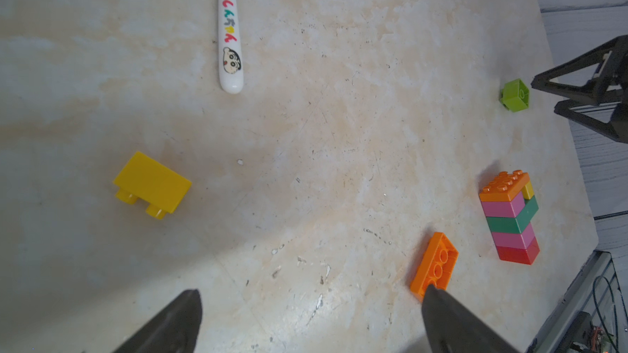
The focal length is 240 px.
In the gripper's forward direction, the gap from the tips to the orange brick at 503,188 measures 0.172 metres.
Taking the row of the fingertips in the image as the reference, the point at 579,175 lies above it.
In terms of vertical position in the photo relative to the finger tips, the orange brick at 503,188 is further up.
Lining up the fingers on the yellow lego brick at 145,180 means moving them 0.086 metres left and 0.024 metres up.
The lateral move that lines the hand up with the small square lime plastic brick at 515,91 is 0.298 metres right.
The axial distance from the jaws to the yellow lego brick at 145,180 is 0.045 metres.
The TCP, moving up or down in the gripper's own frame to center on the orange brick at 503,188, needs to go 0.060 metres down.
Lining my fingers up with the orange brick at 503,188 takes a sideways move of 0.230 metres right.
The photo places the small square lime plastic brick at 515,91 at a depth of 0.338 metres.
